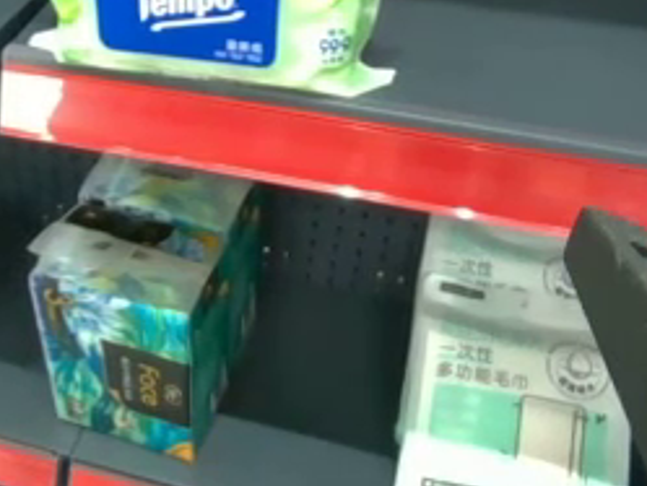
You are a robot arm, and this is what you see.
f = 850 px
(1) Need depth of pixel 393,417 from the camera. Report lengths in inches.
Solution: About 31.3 inches
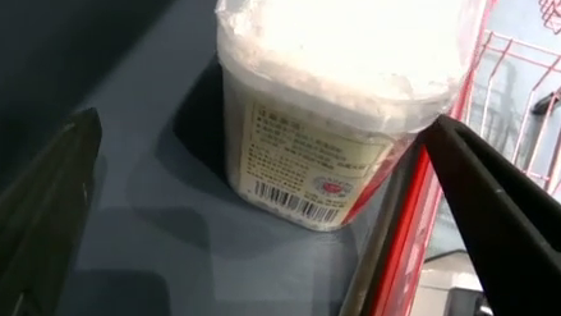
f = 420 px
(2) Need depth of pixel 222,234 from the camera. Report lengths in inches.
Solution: About 6.5 inches
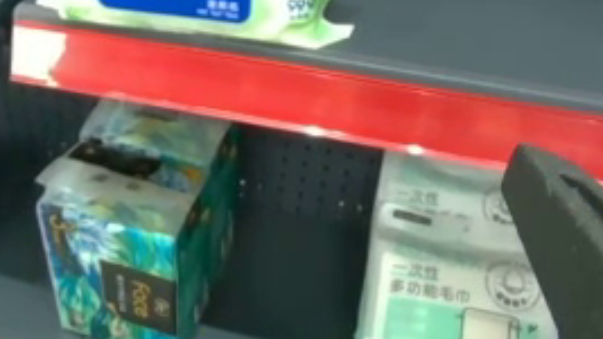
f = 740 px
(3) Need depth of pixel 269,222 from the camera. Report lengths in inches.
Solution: About 35.3 inches
